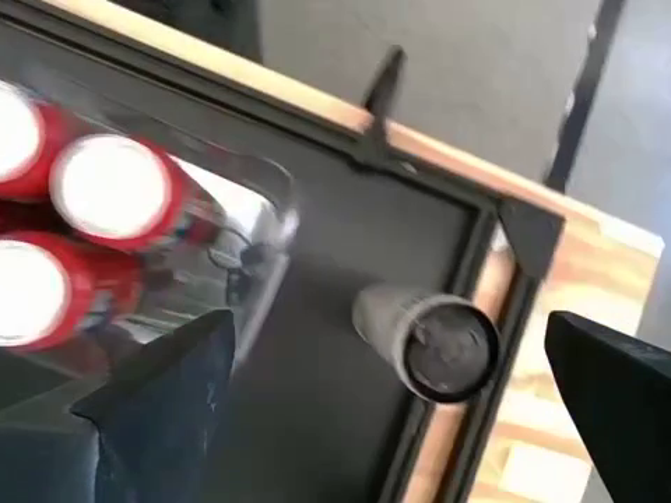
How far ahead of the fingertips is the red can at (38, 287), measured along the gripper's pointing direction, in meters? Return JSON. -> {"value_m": 0.115}
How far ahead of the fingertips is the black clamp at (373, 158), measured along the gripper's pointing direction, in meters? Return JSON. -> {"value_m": 0.278}
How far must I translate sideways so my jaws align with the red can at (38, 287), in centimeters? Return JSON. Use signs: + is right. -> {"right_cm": -17.1}
